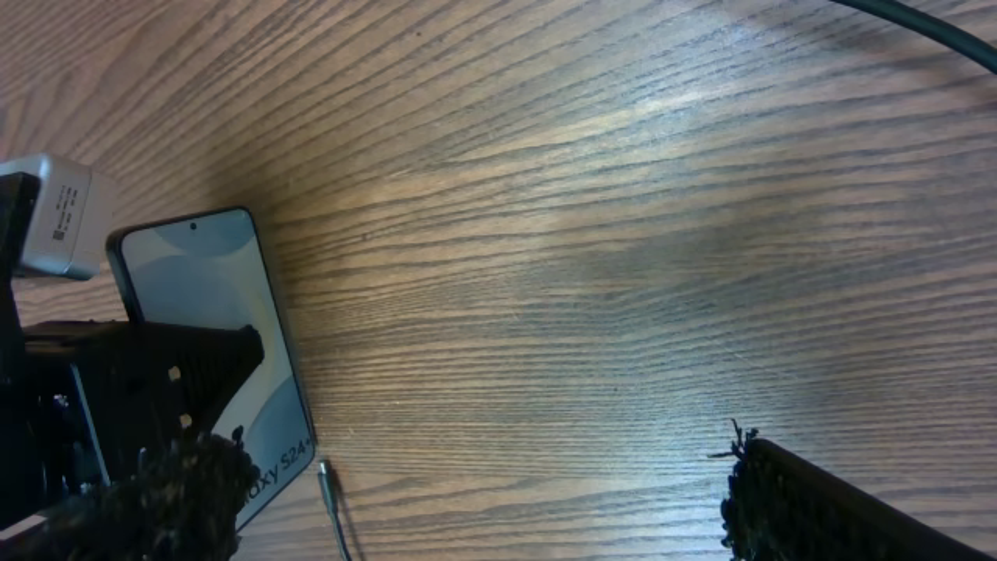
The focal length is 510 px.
the phone depth (from camera) - 229 mm
the phone side relative to gripper (left/right) - left
